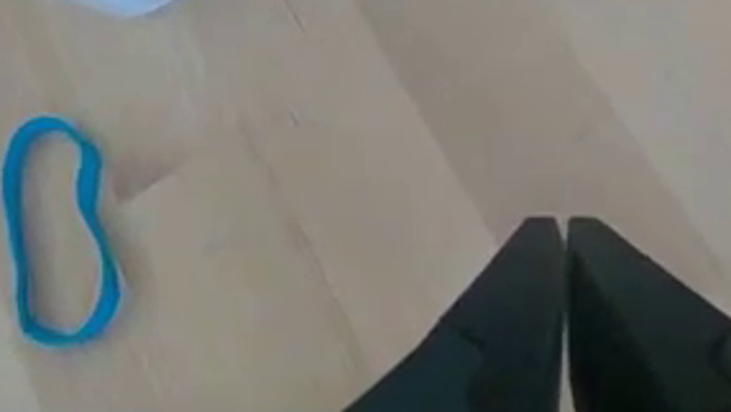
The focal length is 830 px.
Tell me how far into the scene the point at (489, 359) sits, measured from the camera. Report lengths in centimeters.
around 6.7 cm
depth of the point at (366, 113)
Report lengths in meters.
around 0.244 m
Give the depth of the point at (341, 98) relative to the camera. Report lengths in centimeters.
around 24.8 cm
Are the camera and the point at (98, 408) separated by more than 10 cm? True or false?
true
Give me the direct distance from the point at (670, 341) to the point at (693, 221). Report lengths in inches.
around 5.9 in
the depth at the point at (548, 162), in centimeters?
around 22.4 cm
